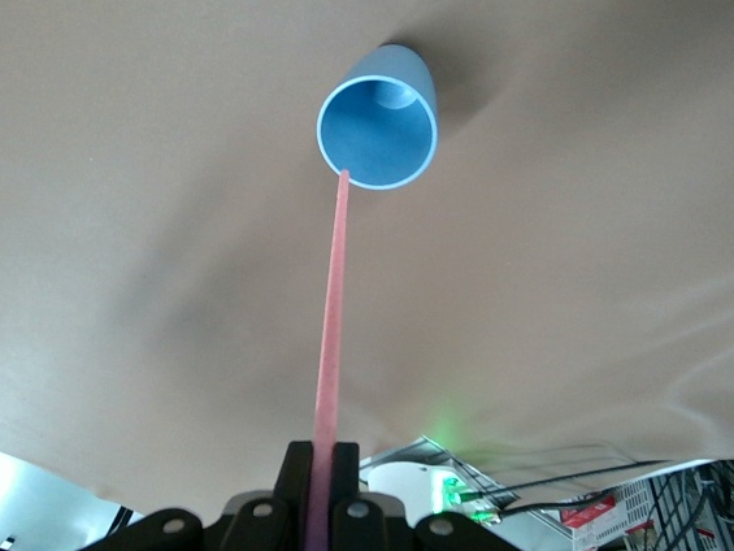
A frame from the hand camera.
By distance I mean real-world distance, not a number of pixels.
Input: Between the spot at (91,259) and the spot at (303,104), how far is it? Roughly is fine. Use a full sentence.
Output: The spot at (303,104) and the spot at (91,259) are 35 cm apart.
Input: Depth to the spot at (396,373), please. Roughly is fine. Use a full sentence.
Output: In camera coordinates, the spot at (396,373) has a depth of 65 cm.
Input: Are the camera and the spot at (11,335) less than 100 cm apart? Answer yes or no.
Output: yes
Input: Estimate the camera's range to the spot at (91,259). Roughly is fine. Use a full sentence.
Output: From where the picture was taken, the spot at (91,259) is about 60 cm away.
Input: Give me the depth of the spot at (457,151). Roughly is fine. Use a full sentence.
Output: In this image, the depth of the spot at (457,151) is roughly 44 cm.
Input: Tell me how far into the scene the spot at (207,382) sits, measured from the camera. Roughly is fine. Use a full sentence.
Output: Measured from the camera, the spot at (207,382) is 73 cm away.
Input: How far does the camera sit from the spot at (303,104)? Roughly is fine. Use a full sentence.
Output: By my estimate, the spot at (303,104) is 43 cm from the camera.
